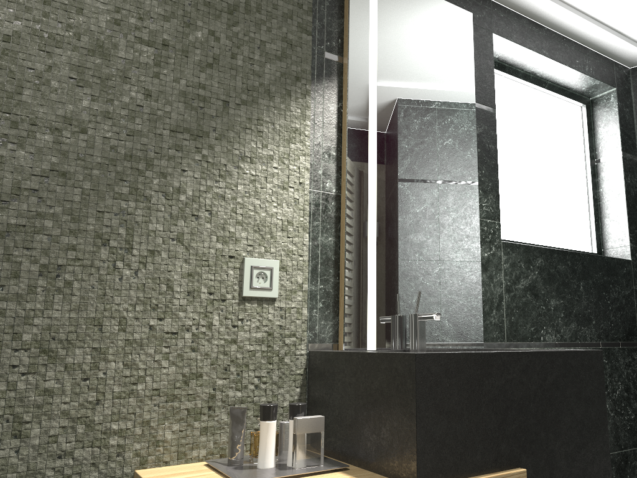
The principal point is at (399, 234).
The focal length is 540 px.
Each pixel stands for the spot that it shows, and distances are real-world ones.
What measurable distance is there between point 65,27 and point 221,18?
0.49m

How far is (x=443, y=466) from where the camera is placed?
1.39m

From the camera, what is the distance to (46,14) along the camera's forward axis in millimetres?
1580

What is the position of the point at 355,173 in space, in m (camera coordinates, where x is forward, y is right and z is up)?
(2.07, -0.17, 0.23)

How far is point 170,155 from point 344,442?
1.04m

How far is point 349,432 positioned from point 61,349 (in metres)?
0.83

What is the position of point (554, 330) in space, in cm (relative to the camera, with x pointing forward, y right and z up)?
(265, 75, -47)

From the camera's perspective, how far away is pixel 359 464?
1.55 m

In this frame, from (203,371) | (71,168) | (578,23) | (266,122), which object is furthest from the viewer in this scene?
(578,23)

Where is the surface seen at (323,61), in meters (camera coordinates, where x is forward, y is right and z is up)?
(2.12, -0.30, 0.67)

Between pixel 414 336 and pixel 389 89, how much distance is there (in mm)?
1000

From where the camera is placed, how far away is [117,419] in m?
1.52

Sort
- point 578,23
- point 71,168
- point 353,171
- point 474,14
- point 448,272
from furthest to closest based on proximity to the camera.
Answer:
point 578,23 → point 474,14 → point 448,272 → point 353,171 → point 71,168

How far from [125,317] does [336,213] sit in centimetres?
80

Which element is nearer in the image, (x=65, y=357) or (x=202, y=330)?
(x=65, y=357)

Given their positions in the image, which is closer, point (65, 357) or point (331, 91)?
point (65, 357)

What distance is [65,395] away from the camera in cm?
146

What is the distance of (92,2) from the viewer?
5.44ft

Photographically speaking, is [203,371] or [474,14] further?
[474,14]

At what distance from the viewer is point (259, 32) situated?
6.48 ft

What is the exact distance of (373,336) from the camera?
6.55 feet

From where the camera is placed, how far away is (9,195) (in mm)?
1459

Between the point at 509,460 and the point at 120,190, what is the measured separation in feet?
4.50
